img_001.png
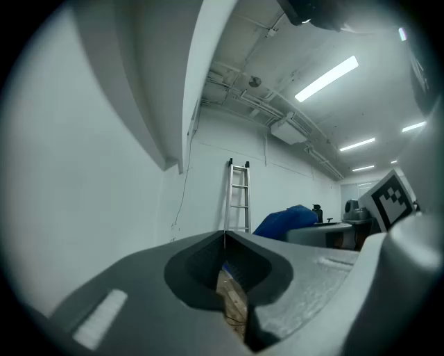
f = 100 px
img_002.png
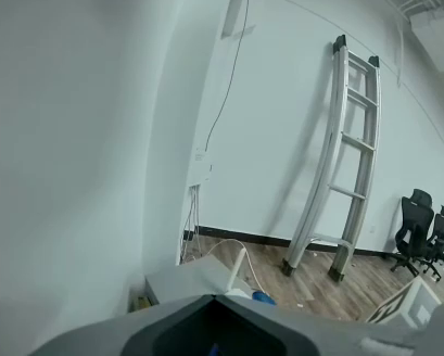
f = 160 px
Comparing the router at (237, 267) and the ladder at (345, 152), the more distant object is the ladder.
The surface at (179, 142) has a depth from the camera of 0.4 m.
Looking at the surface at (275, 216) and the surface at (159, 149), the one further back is the surface at (275, 216).
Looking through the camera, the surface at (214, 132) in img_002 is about 1.1 m away.
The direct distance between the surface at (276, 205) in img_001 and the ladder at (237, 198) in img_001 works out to 1.0 m.
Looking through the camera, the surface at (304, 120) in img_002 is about 1.1 m away.
